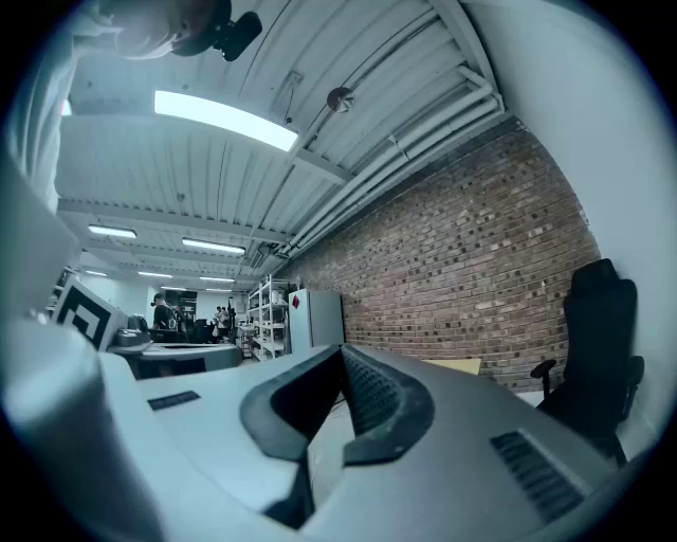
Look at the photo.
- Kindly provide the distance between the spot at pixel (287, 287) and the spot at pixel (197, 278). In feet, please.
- approx 10.6ft
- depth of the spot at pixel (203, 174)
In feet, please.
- It's roughly 4.9ft from the lens.
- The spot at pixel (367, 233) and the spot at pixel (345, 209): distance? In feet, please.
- Estimated: 1.5ft.
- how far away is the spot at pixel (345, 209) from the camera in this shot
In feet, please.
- It's about 7.0ft away.
